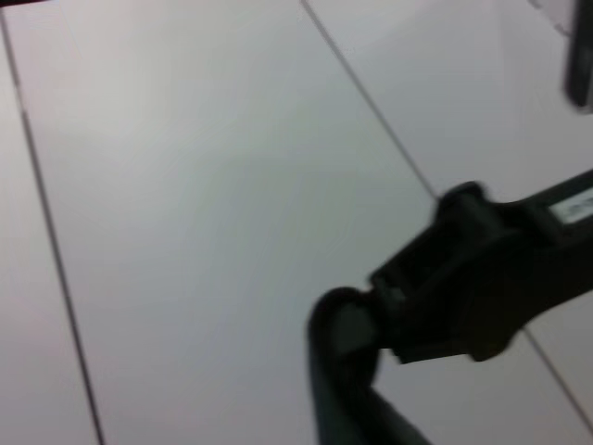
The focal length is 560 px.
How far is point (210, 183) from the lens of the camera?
0.562 meters

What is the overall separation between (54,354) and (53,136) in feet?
0.760

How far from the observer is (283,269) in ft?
1.692

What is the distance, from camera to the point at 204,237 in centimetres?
52.6

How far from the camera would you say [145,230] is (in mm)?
523

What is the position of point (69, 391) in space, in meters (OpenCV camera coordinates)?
(-0.170, 0.129, 0.440)

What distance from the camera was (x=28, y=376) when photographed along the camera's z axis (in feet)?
1.454

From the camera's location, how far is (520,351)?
0.498m

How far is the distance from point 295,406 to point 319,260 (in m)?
0.136

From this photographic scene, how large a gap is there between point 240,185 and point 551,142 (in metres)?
0.374

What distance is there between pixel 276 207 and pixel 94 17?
0.348 meters

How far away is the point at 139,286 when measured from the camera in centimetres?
49.1

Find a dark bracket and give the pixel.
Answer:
[463, 297]

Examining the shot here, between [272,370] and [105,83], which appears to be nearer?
[272,370]

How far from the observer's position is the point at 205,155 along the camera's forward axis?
0.582 m

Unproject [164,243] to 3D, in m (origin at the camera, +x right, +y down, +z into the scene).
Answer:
(-0.115, 0.017, 0.518)

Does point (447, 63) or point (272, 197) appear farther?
point (447, 63)
